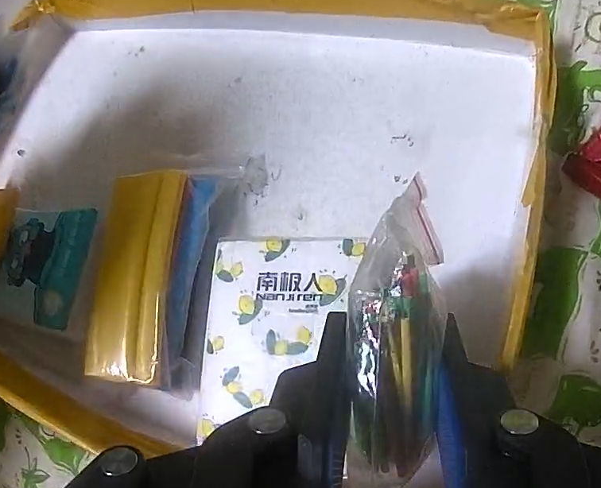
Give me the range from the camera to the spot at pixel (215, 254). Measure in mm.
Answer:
178 mm
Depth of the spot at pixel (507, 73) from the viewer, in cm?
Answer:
17.7 cm
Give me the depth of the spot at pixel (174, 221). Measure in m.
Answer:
0.174 m
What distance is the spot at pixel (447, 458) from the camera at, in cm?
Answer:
7.9 cm
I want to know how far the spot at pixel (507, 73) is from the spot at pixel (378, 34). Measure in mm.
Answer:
59 mm
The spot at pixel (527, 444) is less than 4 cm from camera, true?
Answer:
no
